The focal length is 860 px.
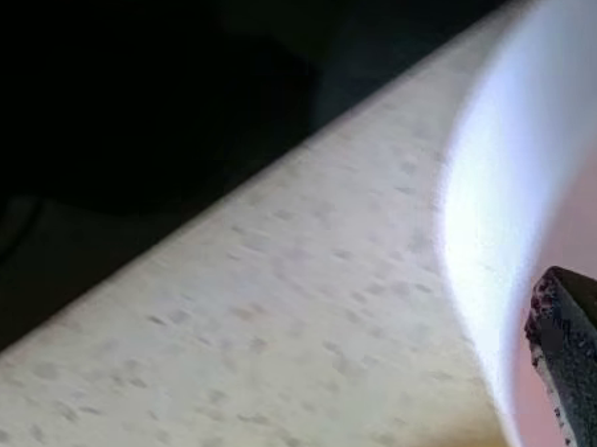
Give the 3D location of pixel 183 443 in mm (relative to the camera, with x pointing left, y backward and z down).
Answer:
(25, -181, 47)

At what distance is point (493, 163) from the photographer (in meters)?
0.153

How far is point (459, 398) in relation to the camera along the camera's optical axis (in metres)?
0.202

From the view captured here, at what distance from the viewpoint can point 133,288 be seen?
0.161 meters

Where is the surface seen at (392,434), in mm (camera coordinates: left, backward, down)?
(-21, -200, 48)

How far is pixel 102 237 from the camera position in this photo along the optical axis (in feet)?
0.491

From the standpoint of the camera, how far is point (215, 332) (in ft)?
0.564

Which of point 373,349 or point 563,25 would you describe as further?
point 373,349

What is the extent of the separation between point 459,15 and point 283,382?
0.079 meters

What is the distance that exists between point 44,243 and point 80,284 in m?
0.011

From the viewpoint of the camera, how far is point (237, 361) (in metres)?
0.177

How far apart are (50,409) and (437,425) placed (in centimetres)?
8.9

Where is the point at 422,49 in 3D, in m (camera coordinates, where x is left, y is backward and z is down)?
(-0.020, -0.157, -0.029)

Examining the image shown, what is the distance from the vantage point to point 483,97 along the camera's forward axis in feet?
0.543

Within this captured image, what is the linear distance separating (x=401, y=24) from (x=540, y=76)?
0.024 m

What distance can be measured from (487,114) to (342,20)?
0.032 metres

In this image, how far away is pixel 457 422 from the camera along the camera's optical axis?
0.205m

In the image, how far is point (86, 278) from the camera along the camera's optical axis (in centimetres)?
15.2

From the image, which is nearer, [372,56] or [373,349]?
[372,56]
